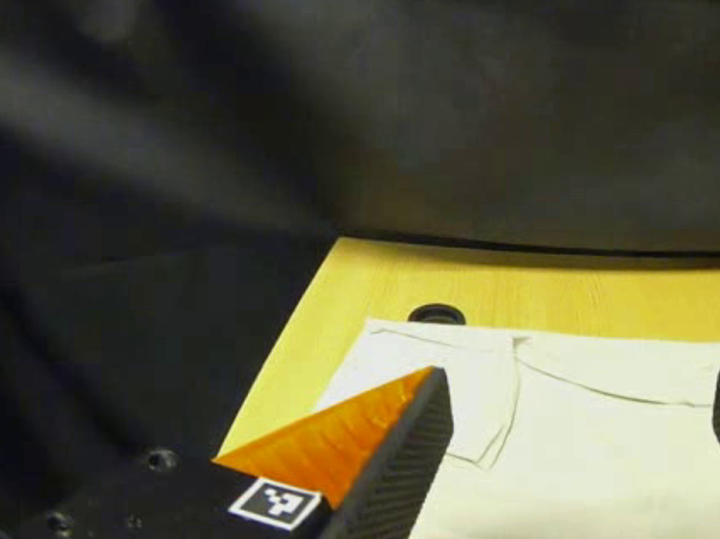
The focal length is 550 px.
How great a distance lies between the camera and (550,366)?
0.421 metres

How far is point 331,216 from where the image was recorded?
0.553 metres

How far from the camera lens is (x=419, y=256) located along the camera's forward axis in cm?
58.4

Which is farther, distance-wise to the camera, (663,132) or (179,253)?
(179,253)

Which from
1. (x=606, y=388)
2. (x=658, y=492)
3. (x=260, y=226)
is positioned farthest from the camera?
(x=260, y=226)

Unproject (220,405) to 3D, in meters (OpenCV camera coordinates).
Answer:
(-0.142, 0.147, 0.493)

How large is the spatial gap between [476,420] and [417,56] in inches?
12.87

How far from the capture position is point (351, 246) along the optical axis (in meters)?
0.606

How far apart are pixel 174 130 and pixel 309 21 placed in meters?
0.192

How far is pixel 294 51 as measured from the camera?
1.392 feet

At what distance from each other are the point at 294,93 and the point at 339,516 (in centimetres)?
42.4

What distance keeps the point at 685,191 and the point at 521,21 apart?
246mm

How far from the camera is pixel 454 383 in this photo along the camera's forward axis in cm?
43.1

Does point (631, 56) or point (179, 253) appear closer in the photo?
point (631, 56)

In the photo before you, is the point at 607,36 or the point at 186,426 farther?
the point at 186,426

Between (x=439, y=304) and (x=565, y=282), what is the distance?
0.438ft

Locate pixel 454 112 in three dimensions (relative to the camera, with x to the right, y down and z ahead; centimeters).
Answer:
(7.7, -15.0, 43.3)

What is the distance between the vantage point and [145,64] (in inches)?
18.10

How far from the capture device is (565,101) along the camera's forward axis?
399 millimetres

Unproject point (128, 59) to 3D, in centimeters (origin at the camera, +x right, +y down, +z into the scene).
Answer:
(-24.3, -19.8, 45.9)

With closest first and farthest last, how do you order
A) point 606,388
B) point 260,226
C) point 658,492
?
1. point 658,492
2. point 606,388
3. point 260,226

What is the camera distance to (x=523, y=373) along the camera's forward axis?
16.60 inches

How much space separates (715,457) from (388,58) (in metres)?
0.438
